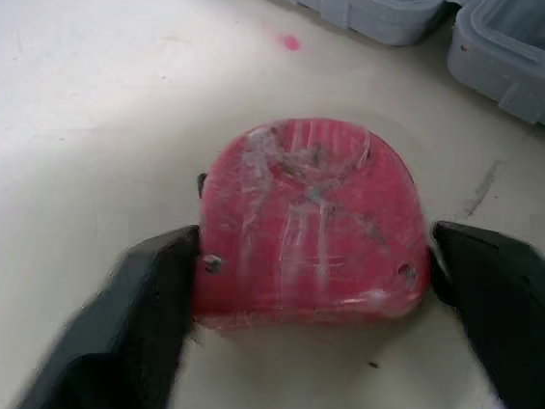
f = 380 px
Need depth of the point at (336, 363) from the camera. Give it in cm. Looks like 9.4 cm.
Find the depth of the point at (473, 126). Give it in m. The depth is 0.123 m.
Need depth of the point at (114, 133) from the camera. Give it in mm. I'd estimate 124 mm.
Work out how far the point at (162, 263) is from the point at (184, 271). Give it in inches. About 0.4 in.
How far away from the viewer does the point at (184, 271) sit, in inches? 3.5 in.
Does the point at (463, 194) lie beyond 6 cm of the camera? Yes
